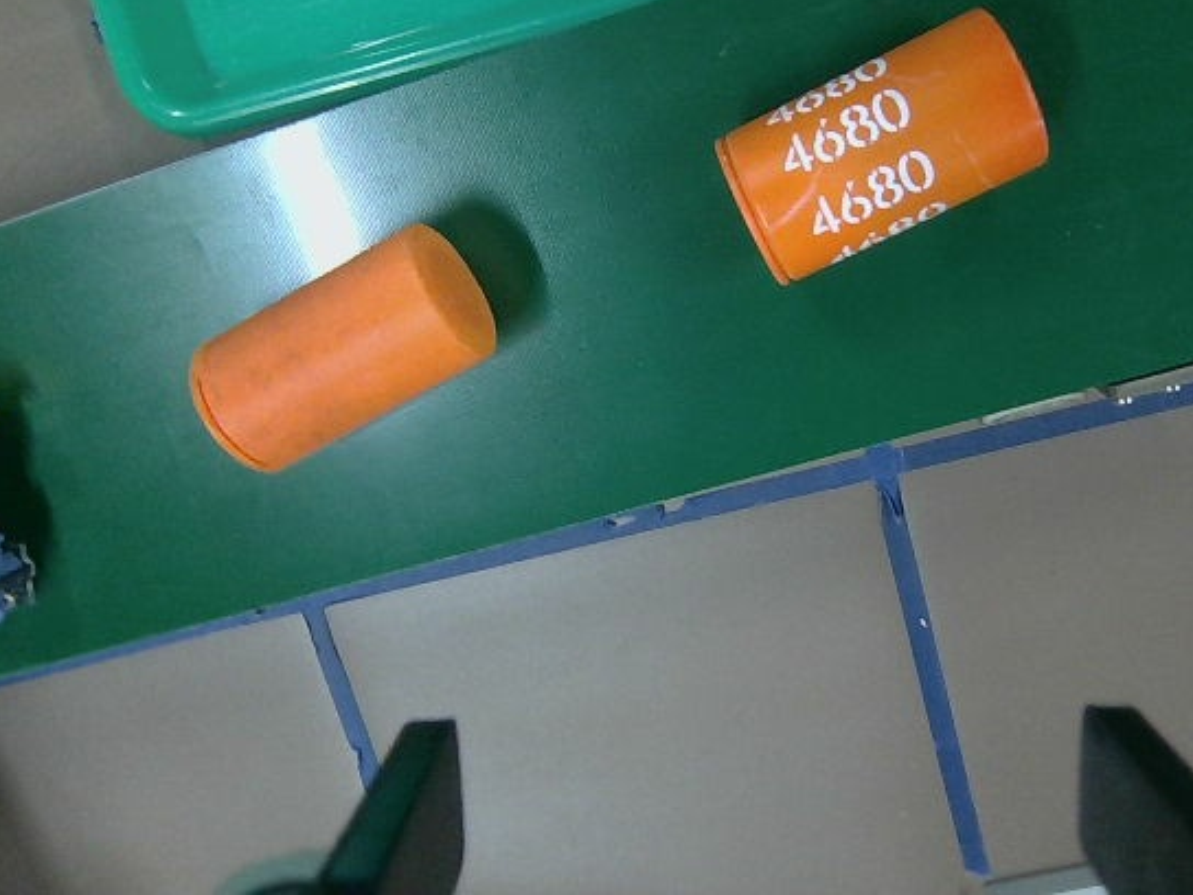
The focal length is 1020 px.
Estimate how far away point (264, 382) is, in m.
0.294
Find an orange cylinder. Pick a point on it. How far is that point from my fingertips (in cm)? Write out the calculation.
Where the fingertips would meet: at (763, 736), depth ≈ 16.0 cm
Orange cylinder: at (935, 121), depth ≈ 25.1 cm
Forward = object depth - fingertip depth = 25.1 - 16.0 = 9.1 cm
Right of the fingertips ≈ 4.9 cm
Down from the fingertips ≈ -11.8 cm
Total distance = √(forward² + right² + down²) = √(9.1² + 4.9² + (-11.8)²) = 15.7 cm
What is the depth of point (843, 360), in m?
0.316
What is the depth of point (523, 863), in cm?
45.1
